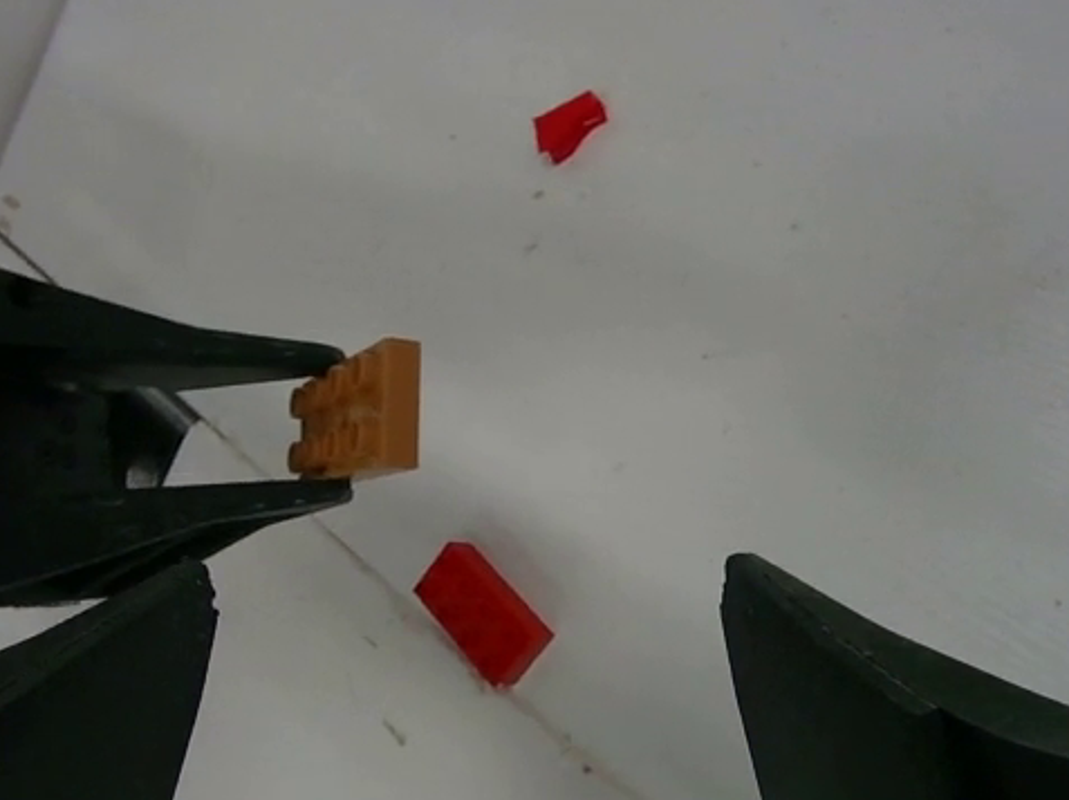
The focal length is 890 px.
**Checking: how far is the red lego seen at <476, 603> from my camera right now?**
40.4 centimetres.

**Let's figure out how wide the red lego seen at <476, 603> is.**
My estimate is 3.5 centimetres.

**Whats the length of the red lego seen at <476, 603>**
It measures roughly 6.5 centimetres.

